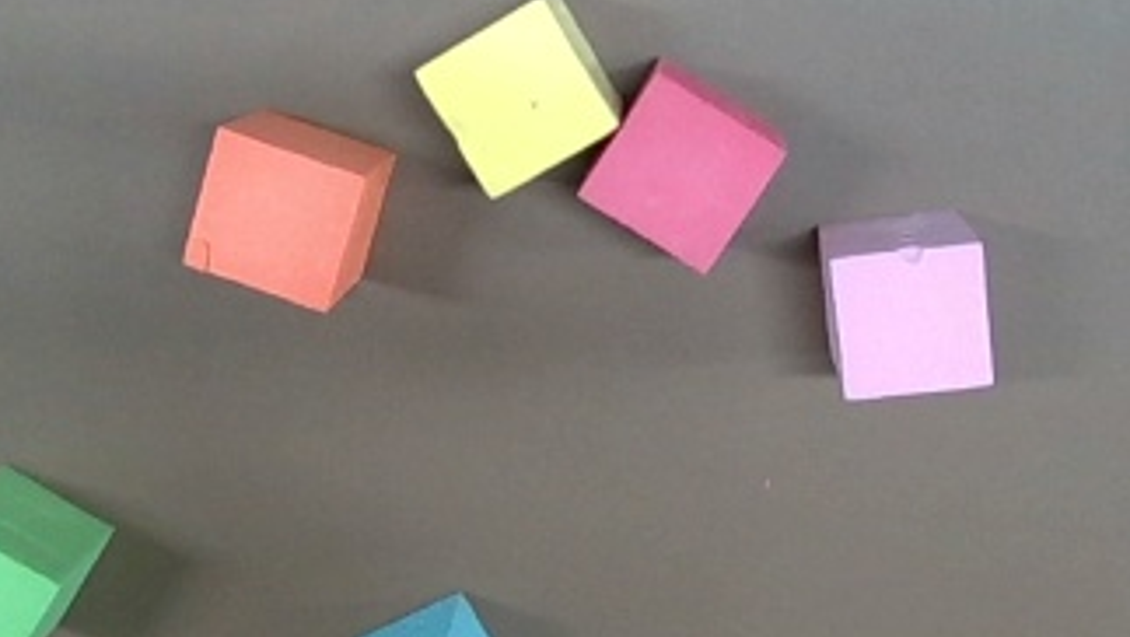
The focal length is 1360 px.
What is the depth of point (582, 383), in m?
0.606
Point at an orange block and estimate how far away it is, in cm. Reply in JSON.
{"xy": [292, 187], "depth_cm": 53.2}
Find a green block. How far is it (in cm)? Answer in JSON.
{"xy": [5, 561], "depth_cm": 56.8}
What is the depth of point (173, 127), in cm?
59.1
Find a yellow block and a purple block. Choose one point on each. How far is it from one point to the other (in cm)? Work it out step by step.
Yellow block: at (526, 99), depth ≈ 51.9 cm
Purple block: at (904, 281), depth ≈ 52.8 cm
Offset across the image ≈ 16.2 cm
Depth offset = 52.8 − 51.9 = 0.9 cm
Straight-line distance = √(offset across the image² + depth offset²) = √(16.2² + 0.9²) = 16.2 cm
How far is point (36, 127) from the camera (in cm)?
59.3
